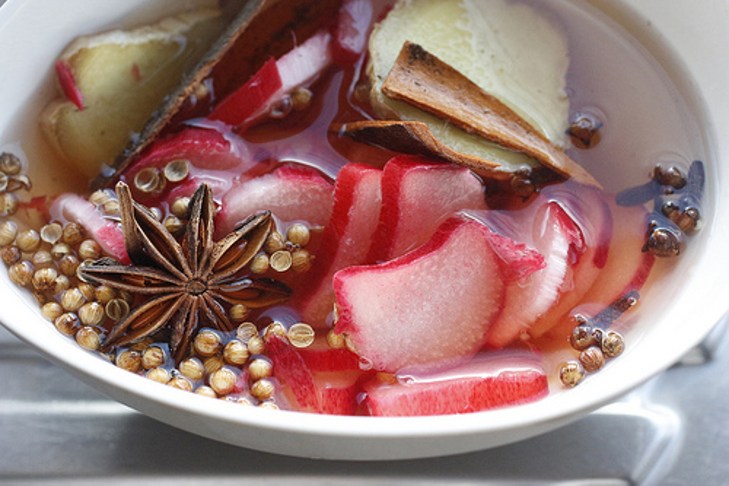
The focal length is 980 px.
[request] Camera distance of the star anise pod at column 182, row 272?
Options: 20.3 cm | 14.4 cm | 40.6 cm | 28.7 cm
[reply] 14.4 cm
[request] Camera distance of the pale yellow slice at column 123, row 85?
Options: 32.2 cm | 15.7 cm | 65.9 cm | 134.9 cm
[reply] 15.7 cm
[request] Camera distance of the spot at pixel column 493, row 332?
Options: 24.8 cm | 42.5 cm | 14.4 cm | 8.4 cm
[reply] 14.4 cm
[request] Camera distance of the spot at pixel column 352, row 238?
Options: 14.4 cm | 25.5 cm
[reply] 14.4 cm
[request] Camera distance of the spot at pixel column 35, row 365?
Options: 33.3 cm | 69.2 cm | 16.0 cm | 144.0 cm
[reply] 16.0 cm
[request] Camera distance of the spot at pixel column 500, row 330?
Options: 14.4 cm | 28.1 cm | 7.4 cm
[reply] 14.4 cm
